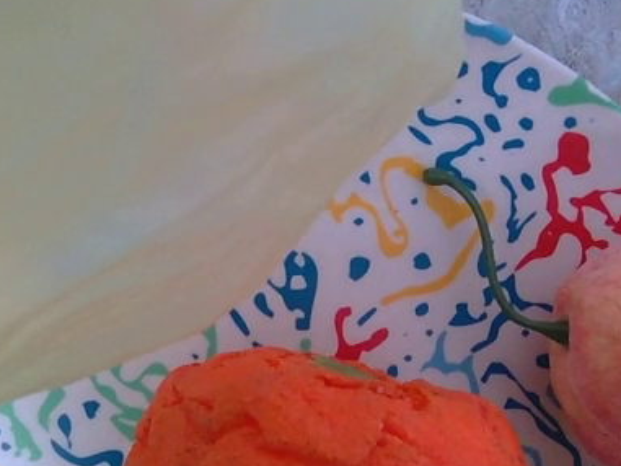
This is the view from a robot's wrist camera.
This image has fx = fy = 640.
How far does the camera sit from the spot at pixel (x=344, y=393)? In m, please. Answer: 0.083m
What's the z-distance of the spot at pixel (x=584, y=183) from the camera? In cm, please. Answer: 12.0cm
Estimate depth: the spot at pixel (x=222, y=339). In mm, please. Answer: 112mm
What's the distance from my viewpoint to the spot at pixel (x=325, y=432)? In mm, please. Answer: 78mm
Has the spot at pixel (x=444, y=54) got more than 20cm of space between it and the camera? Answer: No
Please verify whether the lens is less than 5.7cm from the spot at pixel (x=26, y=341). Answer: No
